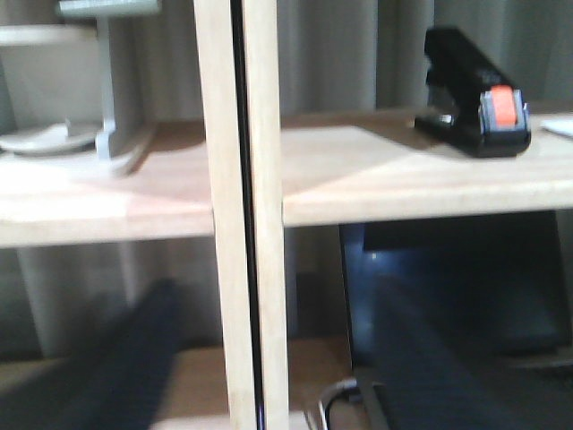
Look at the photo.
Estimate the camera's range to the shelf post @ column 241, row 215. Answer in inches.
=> 10.4 inches
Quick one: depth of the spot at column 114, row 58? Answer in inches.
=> 16.4 inches
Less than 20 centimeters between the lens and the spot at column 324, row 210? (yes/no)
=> No
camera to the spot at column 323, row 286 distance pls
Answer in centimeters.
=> 70.8 centimeters
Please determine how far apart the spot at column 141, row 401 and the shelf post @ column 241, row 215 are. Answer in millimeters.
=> 197 millimeters
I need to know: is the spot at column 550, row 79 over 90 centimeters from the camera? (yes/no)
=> No
